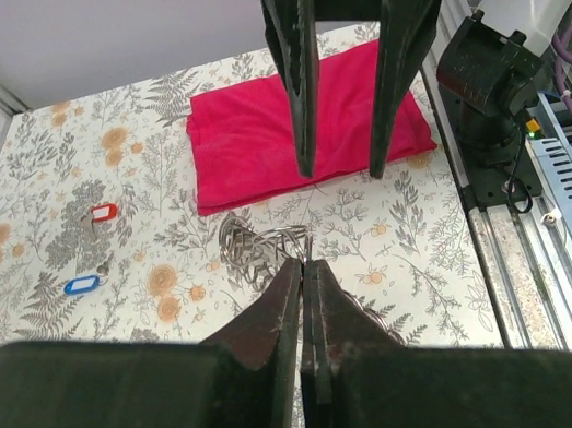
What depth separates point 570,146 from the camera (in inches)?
18.25

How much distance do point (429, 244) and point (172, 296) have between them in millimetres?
306

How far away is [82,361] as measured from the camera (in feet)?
0.110

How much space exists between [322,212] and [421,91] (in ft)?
0.721

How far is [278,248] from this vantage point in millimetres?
507

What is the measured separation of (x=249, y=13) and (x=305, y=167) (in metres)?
0.634

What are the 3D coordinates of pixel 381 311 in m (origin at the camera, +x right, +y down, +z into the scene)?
(0.099, 0.102, 0.437)

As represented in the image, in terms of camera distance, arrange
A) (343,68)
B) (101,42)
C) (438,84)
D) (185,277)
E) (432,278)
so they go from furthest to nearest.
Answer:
(101,42) > (343,68) > (438,84) > (185,277) > (432,278)

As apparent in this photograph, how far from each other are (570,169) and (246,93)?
428mm

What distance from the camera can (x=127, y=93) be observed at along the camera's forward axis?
737 millimetres

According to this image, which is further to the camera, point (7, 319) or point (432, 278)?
point (7, 319)

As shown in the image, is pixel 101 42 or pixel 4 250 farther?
pixel 101 42

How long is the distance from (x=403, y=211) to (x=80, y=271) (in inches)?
16.70

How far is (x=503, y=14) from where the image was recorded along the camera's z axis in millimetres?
369

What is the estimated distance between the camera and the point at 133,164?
0.648 m

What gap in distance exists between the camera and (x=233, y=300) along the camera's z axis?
19.37 inches

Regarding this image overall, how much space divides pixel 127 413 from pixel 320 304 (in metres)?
0.071

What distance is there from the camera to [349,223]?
49.7cm

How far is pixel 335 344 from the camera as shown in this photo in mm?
74

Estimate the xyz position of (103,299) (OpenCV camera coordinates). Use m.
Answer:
(-0.228, 0.108, 0.544)

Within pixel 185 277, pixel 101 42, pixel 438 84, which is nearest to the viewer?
pixel 185 277

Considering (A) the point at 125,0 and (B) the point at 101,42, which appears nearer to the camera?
(A) the point at 125,0

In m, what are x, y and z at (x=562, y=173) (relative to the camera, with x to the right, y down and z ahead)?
(0.309, -0.046, 0.455)
